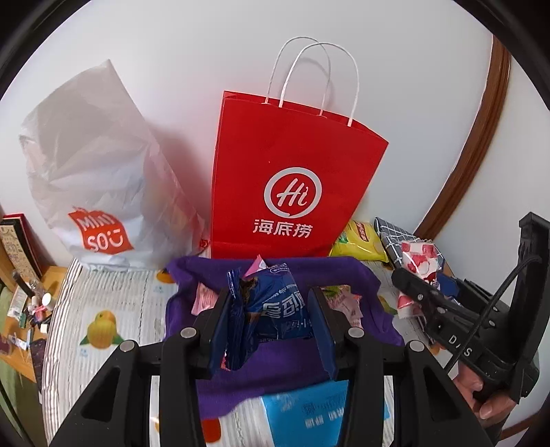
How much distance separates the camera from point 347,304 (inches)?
11.5 inches
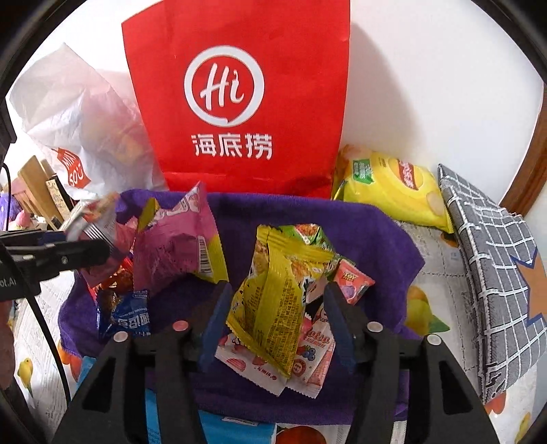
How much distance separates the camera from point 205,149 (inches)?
8.5 inches
